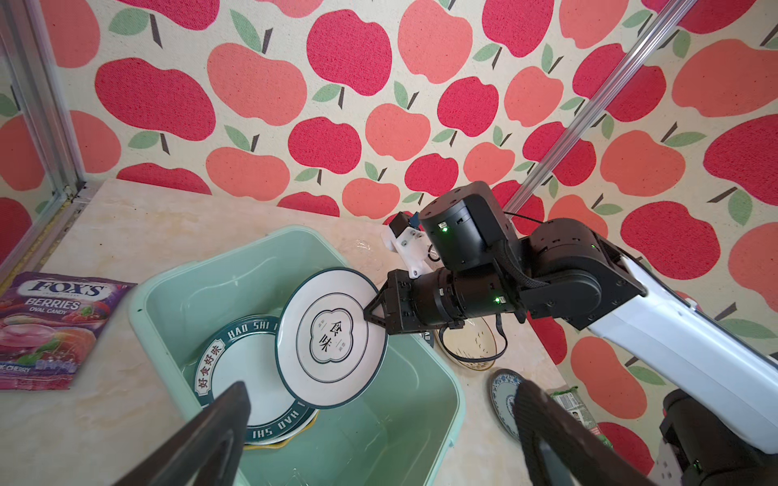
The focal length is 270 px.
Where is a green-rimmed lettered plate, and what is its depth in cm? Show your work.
Pixel: (235, 365)
Endpoints: (224, 326), (271, 443)
Span in the image = sqrt((271 - 224)^2 + (443 - 326)^2) = 126 px
Actual span: about 17.8 cm
Distance = focal length * actual span / span in the image = 270 * 17.8 / 126 = 38.1 cm
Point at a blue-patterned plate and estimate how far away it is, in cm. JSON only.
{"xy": [503, 395], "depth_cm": 62.1}
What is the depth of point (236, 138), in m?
0.62
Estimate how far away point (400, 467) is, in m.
0.34
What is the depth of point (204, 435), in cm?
7.1
